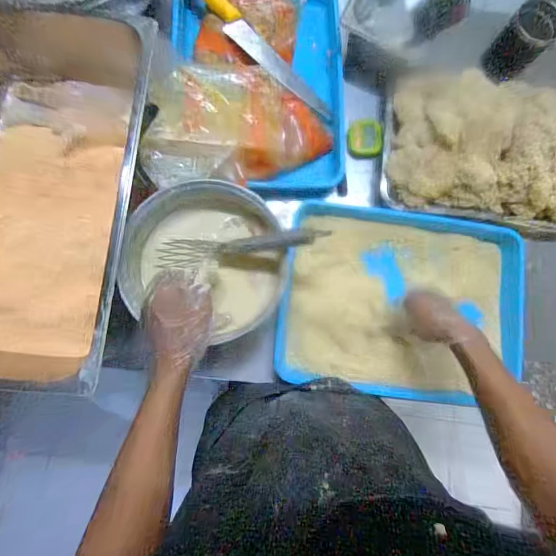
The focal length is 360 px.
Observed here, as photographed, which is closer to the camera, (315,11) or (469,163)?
(469,163)

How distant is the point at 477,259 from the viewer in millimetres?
624

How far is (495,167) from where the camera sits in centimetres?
57.7

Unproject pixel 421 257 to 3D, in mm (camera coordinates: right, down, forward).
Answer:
(257, -38, 628)

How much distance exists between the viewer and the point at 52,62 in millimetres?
661

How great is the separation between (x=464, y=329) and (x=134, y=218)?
18.88 inches

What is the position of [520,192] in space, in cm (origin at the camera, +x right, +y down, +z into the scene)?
(41.5, -14.6, 58.3)

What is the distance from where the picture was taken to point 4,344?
1.866ft

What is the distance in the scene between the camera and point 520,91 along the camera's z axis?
0.597 metres

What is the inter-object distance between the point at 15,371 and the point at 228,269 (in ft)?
1.166

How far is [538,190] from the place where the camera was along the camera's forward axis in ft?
1.883

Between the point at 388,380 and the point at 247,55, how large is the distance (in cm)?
60.7

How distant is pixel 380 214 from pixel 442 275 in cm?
15.5

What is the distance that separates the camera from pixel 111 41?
70.6cm

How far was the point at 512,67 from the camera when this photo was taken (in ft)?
1.965

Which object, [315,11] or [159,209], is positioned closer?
[159,209]

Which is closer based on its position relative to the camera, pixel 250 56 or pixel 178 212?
pixel 178 212

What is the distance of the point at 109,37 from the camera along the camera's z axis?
701 mm

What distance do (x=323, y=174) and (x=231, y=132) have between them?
0.584 ft

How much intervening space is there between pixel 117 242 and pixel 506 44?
2.370 ft

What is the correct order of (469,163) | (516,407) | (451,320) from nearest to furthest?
(516,407) → (451,320) → (469,163)

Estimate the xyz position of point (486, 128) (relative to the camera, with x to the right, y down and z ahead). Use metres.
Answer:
(0.333, -0.240, 0.544)

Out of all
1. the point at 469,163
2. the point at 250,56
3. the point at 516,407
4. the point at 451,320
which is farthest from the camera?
the point at 250,56
